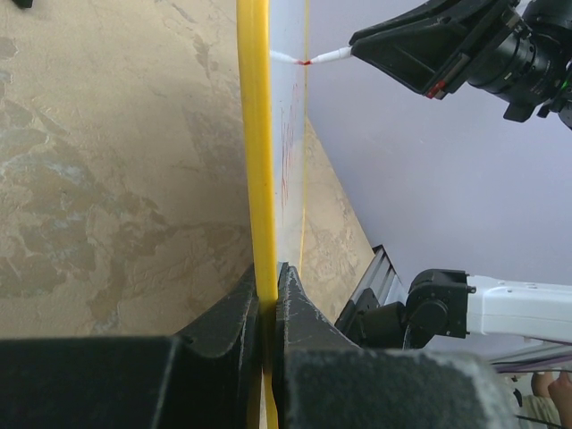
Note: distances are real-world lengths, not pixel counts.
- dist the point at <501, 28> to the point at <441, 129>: 387 millimetres
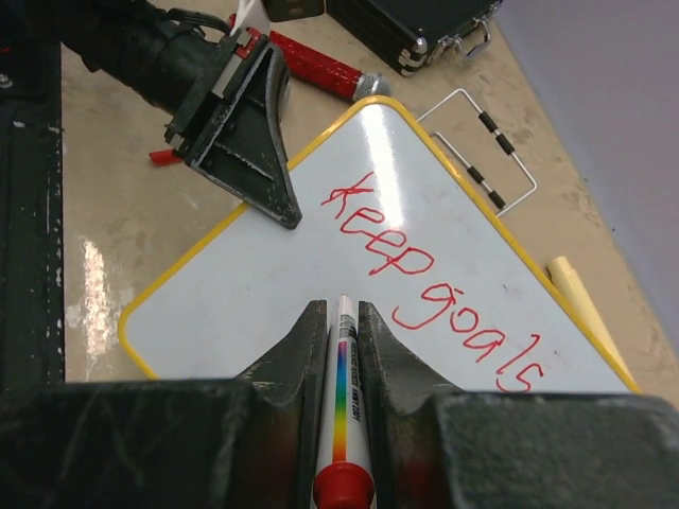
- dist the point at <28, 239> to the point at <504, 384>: 432 millimetres
